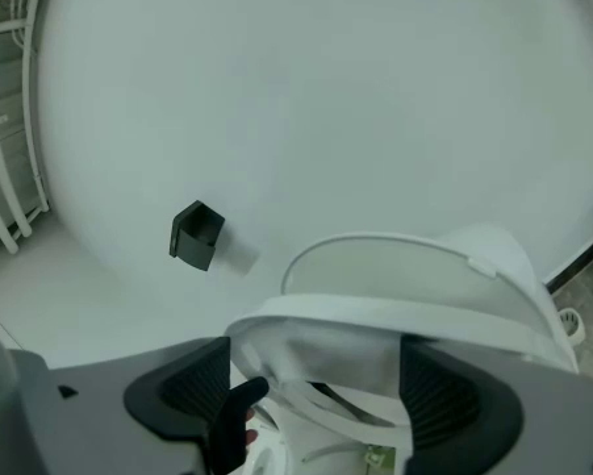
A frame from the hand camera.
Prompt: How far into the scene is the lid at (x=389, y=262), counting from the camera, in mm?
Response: I'd say 170 mm.

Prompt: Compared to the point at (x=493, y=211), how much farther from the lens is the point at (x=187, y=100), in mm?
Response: Around 64 mm, I think.

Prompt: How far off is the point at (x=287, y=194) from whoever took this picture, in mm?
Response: 457 mm.

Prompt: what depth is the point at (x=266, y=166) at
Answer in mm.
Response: It's 433 mm away.

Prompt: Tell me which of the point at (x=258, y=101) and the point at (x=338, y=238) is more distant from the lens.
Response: The point at (x=258, y=101) lies farther out.

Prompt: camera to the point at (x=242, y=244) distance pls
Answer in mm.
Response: That's 588 mm.

